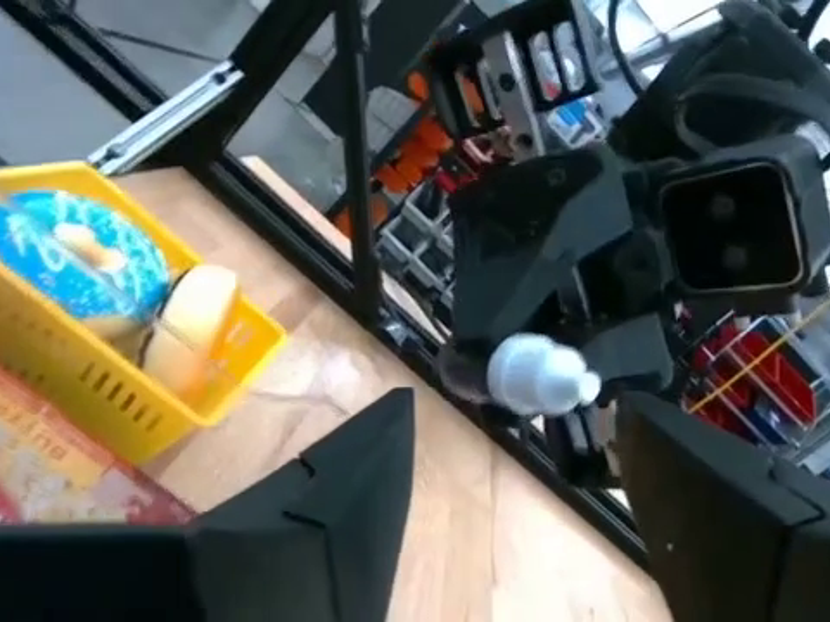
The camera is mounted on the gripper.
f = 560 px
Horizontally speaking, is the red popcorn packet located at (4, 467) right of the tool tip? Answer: no
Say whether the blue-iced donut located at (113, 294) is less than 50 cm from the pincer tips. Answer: yes
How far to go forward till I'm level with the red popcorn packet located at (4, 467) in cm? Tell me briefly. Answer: Around 5.3 cm forward.
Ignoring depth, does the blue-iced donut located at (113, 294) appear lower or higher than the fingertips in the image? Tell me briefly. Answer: The blue-iced donut located at (113, 294) is higher in the image.
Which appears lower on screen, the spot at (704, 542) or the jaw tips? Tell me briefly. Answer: In the frame, the spot at (704, 542) appears lower than the jaw tips.
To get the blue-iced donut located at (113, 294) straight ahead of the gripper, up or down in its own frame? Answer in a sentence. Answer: Move the gripper down.
